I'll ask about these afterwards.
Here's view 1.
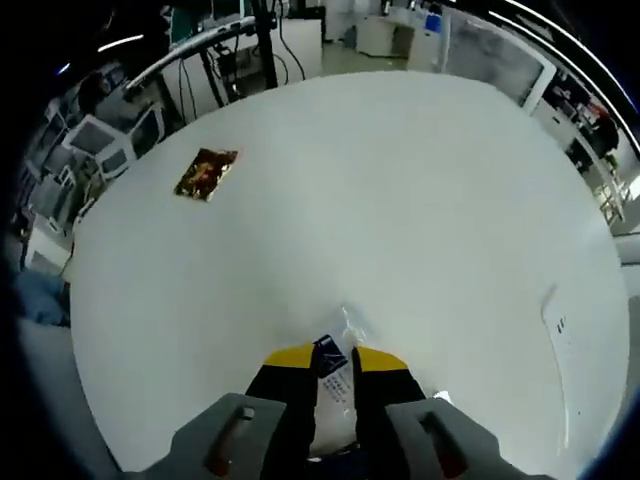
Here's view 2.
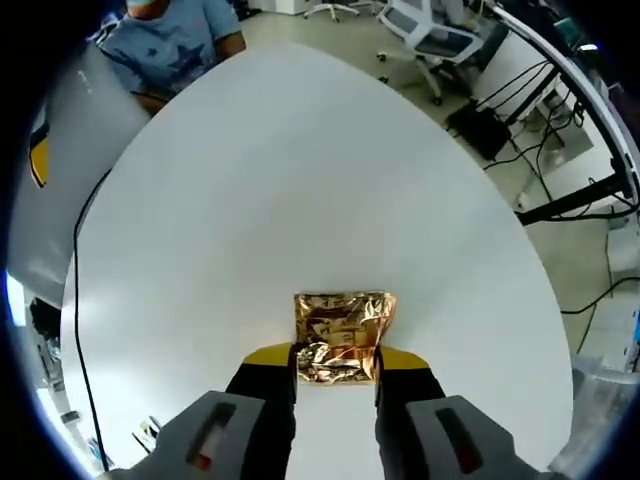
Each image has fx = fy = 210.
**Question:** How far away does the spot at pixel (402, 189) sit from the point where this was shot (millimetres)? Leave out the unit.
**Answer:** 132

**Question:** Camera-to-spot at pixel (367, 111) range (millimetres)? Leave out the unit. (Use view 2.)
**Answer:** 141

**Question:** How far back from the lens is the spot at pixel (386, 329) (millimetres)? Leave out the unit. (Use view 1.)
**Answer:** 124

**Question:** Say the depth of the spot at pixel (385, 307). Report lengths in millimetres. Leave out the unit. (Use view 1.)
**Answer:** 130

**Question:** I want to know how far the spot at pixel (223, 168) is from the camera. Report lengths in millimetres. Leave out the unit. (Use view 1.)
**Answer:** 178

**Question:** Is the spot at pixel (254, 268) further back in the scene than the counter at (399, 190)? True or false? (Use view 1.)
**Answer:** False.

